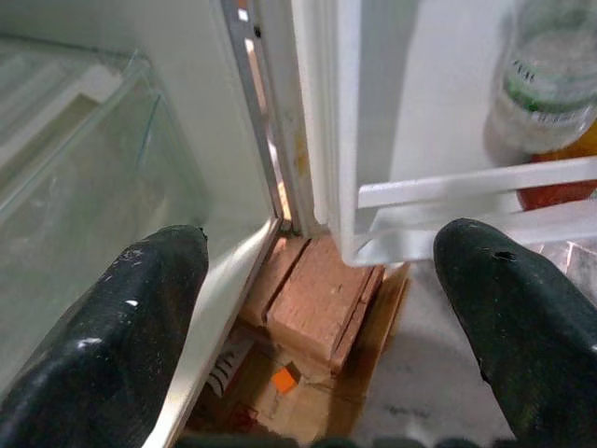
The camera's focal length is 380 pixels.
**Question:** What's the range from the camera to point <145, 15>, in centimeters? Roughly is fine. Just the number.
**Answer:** 27

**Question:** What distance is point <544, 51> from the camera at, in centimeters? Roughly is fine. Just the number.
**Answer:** 25

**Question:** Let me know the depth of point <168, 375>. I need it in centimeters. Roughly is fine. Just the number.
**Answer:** 8

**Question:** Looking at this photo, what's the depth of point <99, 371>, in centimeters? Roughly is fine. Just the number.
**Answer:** 6

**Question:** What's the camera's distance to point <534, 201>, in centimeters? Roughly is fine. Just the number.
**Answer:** 32

